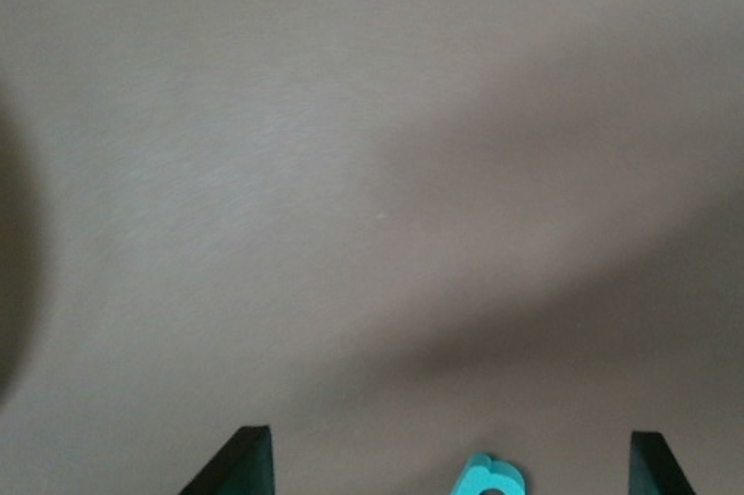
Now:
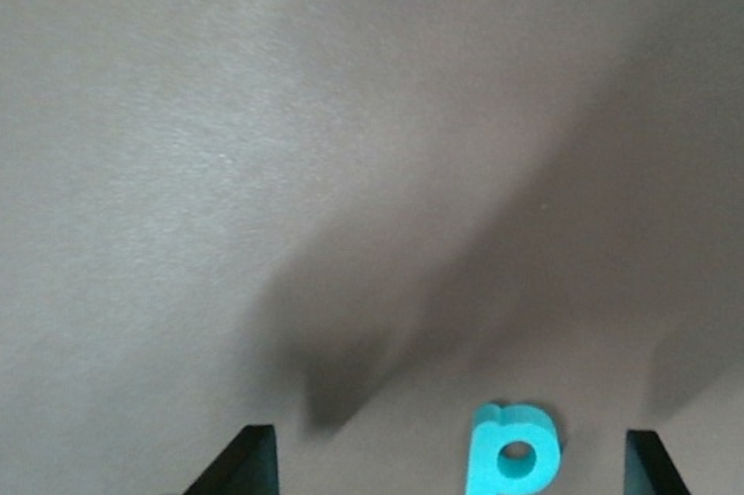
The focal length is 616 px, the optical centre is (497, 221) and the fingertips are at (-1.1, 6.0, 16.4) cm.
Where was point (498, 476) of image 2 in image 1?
out of view
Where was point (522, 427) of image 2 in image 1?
[503, 480]
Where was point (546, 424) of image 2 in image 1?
[520, 482]
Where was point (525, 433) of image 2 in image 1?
[504, 485]
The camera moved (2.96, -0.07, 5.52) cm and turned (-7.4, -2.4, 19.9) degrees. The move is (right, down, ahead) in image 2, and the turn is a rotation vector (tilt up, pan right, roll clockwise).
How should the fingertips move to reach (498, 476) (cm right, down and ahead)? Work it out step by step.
Match in image 1: out of view, so can't triangulate
Depth: about 16.4 cm
Right of the camera = (x - centre x) * depth / focal length = (498 - 497) * 16.4 / 616 = 0.0 cm
Down from the camera = (y - centre y) * depth / focal length = (476 - 221) * 16.4 / 616 = 6.8 cm
Offset = (right, down, depth) - fingertips = (0.0, 6.8, 16.4) - (-1.1, 6.0, 16.4) = (1.1, 0.8, 0.0) cm
Is that point where the fingertips would close? yes
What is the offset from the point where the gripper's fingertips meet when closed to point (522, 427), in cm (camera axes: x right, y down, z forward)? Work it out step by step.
Match in image 1: (503, 480)
Lens distortion: small
Without the rotation = (503, 480) rotated by (7.4, 2.4, -19.9) degrees = (599, 372)
Parallax in x = 599 - 522 = 77 px
Pixels from centre = 599 - 497 = 102 px
Depth = (focal length * move right - pixels from centre * move ahead) / parallax = (616 * 2.96 - 102 * 5.52) / 77 = (1823.36 - 563.04) / 77 = 1260.32 / 77 = 16.4 cm
Right of the camera = (x - centre x) * depth / focal length = (522 - 497) * 16.4 / 616 = 0.7 cm
Down from the camera = (y - centre y) * depth / focal length = (427 - 221) * 16.4 / 616 = 5.5 cm
Offset = (right, down, depth) - fingertips = (0.7, 5.5, 16.4) - (-1.1, 6.0, 16.4) = (1.8, -0.5, 0.0) cm
Is that point where the fingertips would close? yes
